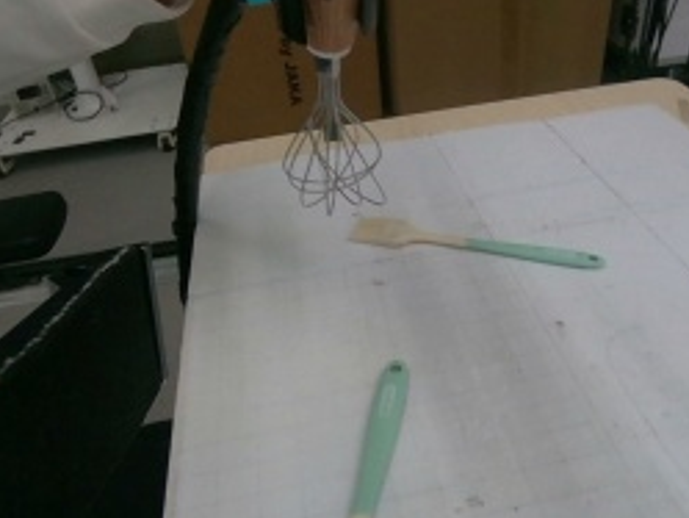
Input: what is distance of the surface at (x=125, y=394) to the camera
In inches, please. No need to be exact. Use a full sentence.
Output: In this image, the depth of the surface at (x=125, y=394) is roughly 3 in.
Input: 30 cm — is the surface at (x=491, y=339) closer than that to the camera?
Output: No
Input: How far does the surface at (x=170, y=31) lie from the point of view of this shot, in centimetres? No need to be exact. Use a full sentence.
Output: Along the camera's viewing axis, the surface at (x=170, y=31) is 254 cm out.
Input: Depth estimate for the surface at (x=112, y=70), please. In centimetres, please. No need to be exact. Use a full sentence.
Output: Along the camera's viewing axis, the surface at (x=112, y=70) is 259 cm out.
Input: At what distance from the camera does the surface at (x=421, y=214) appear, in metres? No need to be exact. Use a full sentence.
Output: The surface at (x=421, y=214) is at a depth of 0.53 m.
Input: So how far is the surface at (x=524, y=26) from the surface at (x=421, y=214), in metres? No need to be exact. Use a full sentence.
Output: In the real scene, the surface at (x=524, y=26) and the surface at (x=421, y=214) are separated by 1.59 m, point to point.
